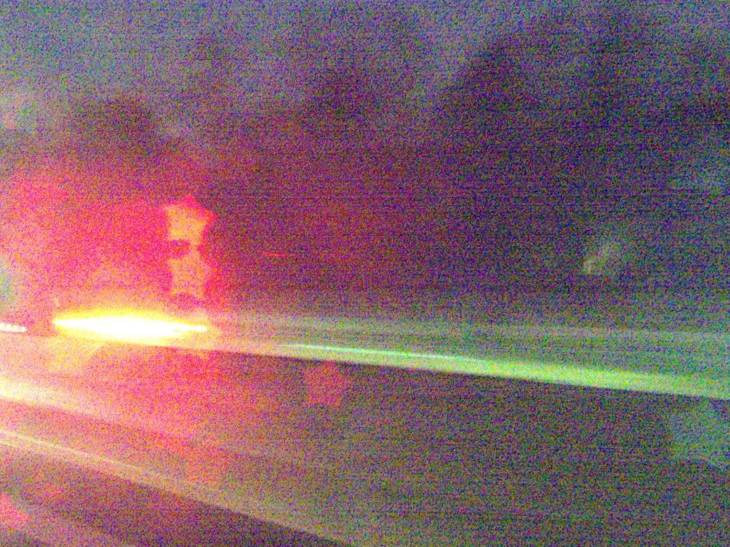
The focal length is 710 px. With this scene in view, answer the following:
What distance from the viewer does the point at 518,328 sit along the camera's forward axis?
27.2 m

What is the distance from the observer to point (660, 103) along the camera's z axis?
30508mm

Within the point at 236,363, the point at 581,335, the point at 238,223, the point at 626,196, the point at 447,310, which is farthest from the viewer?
the point at 238,223

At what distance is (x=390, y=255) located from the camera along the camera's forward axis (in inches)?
1386

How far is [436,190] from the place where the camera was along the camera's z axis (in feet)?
117

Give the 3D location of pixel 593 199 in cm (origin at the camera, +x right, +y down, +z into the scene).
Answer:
(936, -302, 3208)

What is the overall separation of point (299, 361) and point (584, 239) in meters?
21.2

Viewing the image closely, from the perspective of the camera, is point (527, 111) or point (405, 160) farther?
point (405, 160)

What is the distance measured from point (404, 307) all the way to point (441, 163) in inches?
420

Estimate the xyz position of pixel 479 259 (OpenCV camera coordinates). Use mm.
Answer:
(4924, -616, 32883)

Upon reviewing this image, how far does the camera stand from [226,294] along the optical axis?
36366 mm

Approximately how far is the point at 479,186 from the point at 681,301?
1164cm

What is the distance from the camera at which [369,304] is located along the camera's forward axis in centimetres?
3190

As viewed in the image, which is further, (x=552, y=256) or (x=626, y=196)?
(x=626, y=196)

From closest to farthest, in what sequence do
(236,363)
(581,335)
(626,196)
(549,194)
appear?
(236,363), (581,335), (549,194), (626,196)

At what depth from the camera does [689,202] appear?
29.6 metres

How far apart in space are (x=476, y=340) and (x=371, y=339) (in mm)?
4276

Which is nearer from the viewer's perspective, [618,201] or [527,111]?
[618,201]

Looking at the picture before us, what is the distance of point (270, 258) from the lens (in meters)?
38.8

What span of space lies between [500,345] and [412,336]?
4.04m

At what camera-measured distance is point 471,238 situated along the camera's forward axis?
110 feet

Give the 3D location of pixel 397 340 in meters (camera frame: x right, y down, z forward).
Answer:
(1.26, 2.68, 30.24)

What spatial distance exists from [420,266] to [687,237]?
419 inches
